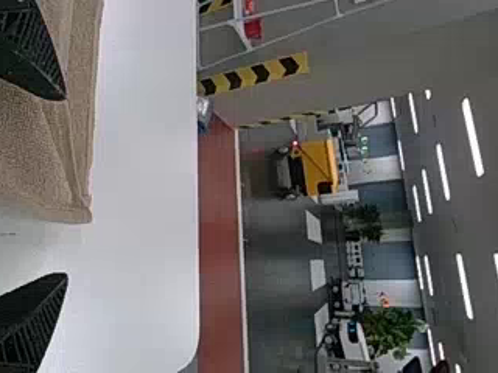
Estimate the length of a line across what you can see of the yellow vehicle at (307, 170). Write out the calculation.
Real span ≈ 70.6 cm
Endpoints: (305, 142), (309, 195)
Apparent span = √((309 − 305)² + (195 − 142)²) = 53 px
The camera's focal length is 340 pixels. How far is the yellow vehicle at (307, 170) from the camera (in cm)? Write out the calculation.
Distance from the camera = focal length × real span / apparent span = 340 × 70.6 / 53 = 452.9 cm
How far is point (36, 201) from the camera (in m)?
0.22
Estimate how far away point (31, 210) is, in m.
0.21
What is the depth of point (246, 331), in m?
2.97
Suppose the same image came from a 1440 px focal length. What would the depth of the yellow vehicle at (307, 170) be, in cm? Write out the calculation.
Distance from the camera = focal length × real span / apparent span = 1440 × 70.6 / 53 = 1918.2 cm
